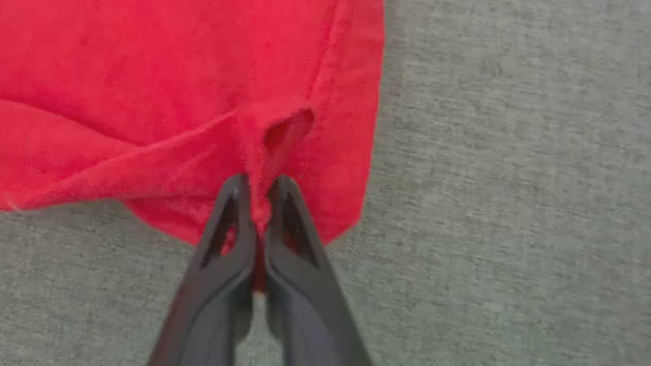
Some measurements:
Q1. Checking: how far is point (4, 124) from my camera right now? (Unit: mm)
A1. 124 millimetres

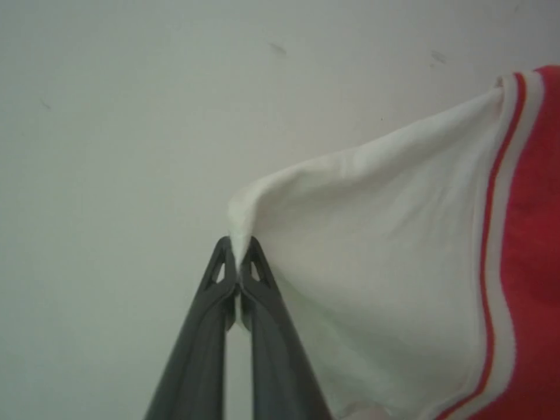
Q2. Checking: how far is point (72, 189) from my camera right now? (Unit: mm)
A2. 186 millimetres

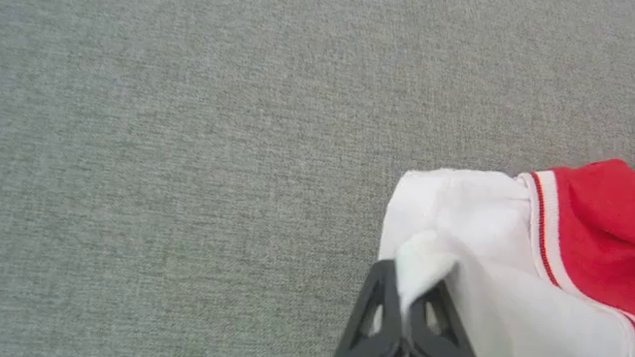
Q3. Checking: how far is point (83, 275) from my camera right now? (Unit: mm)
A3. 177 millimetres

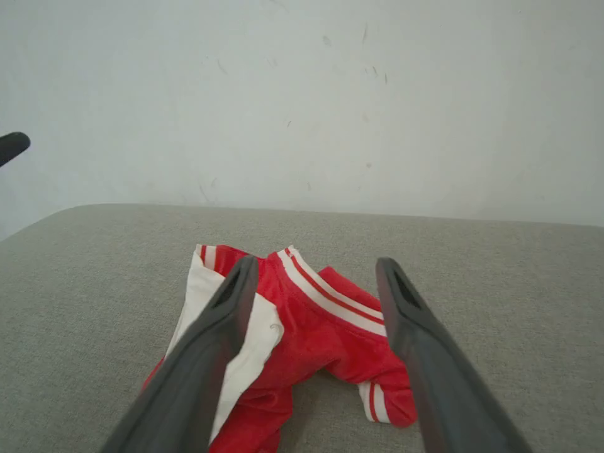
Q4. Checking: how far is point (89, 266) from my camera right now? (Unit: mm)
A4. 421 millimetres

